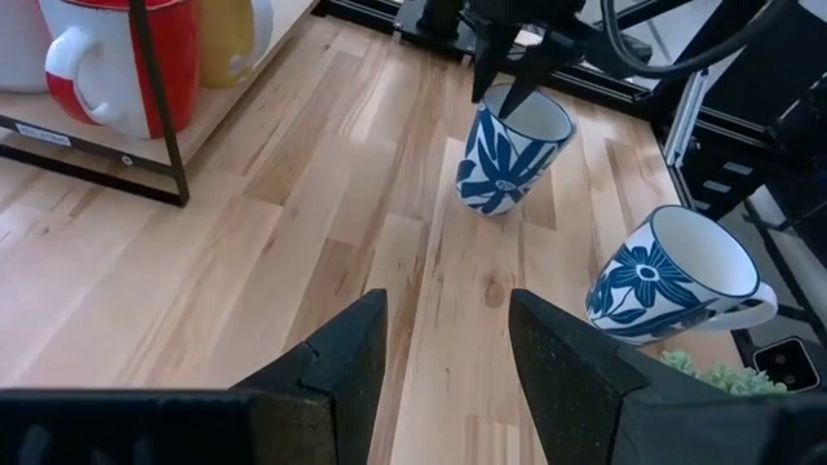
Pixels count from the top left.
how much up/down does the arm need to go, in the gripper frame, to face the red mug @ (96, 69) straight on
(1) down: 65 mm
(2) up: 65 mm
2
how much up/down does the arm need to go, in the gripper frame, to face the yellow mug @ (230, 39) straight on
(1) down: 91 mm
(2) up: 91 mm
2
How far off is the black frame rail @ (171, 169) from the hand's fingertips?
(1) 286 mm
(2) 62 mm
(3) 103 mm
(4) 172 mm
1
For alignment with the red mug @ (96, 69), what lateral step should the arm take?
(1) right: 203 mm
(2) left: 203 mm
2
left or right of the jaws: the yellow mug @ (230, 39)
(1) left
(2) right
1
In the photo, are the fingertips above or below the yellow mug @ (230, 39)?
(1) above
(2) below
2
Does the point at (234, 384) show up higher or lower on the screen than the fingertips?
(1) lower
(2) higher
1
